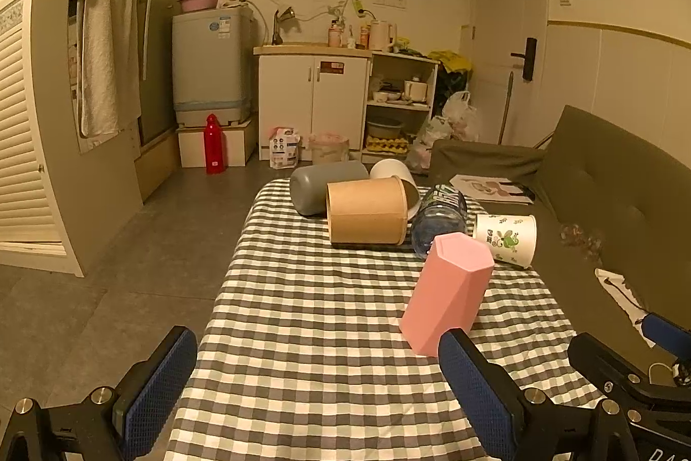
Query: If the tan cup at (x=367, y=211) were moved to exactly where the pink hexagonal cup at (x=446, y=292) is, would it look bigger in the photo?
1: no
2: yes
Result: 2
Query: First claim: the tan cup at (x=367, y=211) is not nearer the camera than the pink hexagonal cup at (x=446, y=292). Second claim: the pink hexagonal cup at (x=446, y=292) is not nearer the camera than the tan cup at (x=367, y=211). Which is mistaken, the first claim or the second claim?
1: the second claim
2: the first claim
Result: 1
